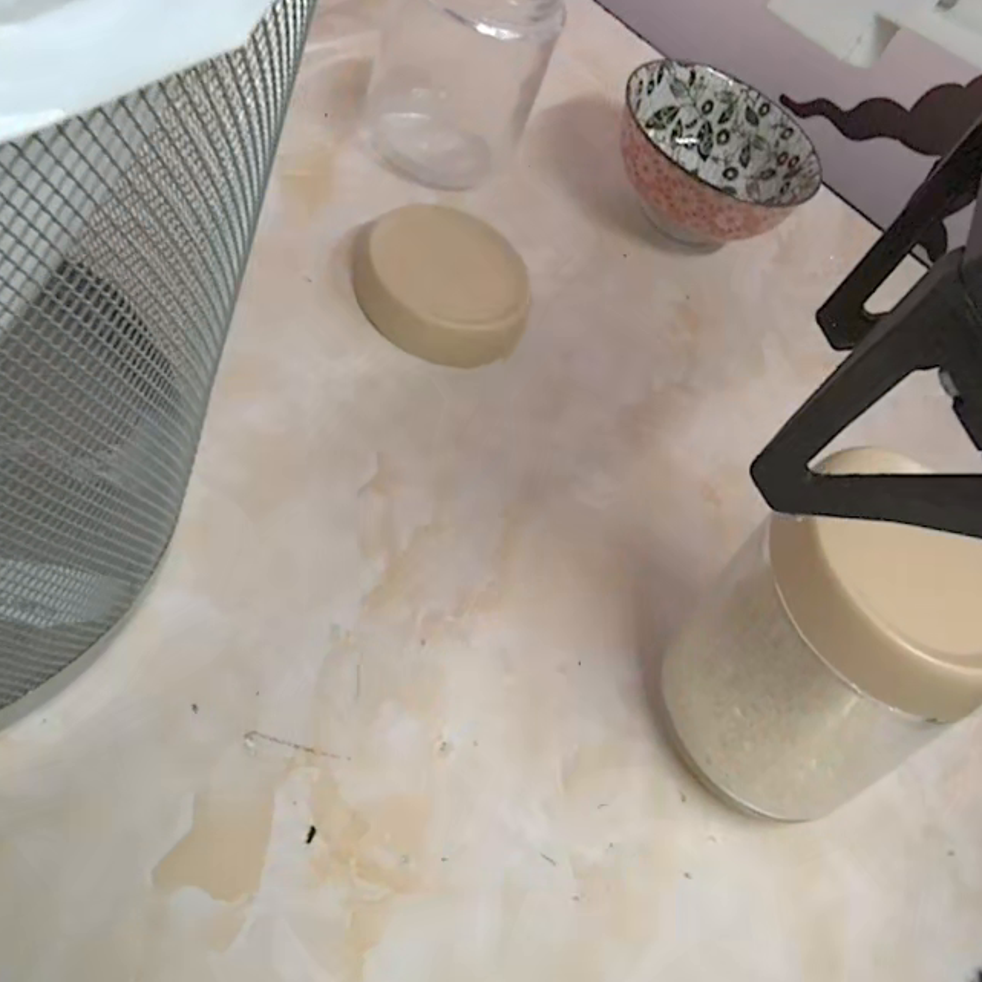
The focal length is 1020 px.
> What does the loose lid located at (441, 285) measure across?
0.083 m
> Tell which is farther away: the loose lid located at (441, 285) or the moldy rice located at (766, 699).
The farther one is the loose lid.
